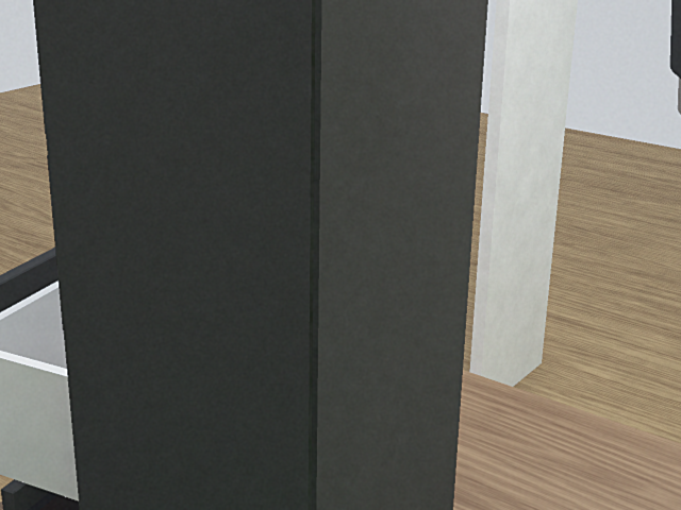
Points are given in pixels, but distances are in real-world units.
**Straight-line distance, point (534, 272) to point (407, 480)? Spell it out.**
Two hundred twelve centimetres

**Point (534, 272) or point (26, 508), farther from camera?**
Point (534, 272)

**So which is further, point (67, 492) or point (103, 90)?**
Point (67, 492)

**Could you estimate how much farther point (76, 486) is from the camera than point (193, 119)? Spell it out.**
Sixteen centimetres

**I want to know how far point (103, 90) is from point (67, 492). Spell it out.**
Thirty centimetres

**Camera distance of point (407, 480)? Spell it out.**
Seventy-nine centimetres

